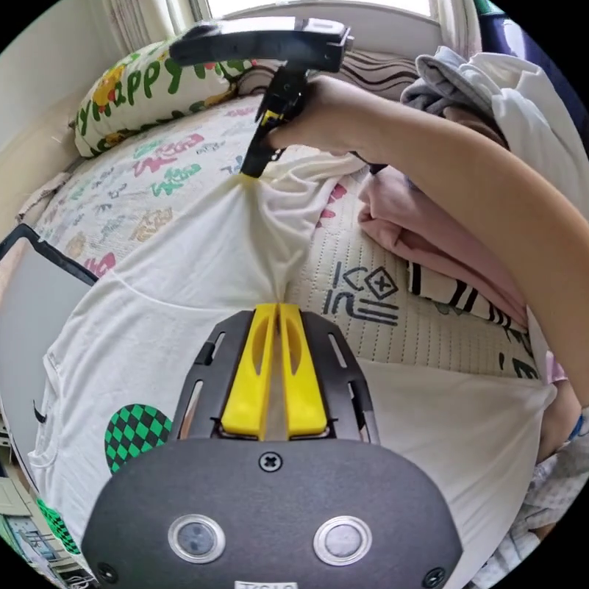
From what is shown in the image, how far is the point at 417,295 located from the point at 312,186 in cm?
18.3

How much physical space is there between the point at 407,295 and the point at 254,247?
16.0cm

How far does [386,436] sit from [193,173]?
1.424 ft

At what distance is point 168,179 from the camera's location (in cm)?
30.2

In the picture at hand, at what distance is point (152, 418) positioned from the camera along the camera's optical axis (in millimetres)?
124

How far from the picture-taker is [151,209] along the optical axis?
0.868 ft

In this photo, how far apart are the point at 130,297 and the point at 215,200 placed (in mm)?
168

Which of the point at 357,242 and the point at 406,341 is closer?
the point at 406,341

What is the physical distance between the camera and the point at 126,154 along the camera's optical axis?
465 mm

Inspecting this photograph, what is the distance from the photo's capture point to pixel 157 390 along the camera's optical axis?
0.14 metres

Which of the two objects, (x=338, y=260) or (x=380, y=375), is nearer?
(x=380, y=375)

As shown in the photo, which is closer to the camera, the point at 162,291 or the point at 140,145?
the point at 162,291

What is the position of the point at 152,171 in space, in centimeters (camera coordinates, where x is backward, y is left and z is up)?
(-33.4, 30.0, 27.1)

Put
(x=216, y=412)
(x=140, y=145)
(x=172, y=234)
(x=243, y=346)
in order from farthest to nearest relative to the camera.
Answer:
(x=140, y=145), (x=172, y=234), (x=243, y=346), (x=216, y=412)

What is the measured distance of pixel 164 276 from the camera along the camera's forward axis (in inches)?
7.78

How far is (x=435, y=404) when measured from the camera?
13.5 centimetres

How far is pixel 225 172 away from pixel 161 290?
219mm

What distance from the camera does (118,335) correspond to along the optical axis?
0.523ft

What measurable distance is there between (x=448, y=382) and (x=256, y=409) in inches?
6.76

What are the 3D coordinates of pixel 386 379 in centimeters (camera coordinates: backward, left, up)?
(-14.8, -7.4, -6.7)

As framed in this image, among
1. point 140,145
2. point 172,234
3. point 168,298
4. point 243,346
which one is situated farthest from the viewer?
point 140,145

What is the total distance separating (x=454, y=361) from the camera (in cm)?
15.2

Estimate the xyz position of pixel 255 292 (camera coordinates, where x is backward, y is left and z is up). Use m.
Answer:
(-0.186, 0.035, 0.002)
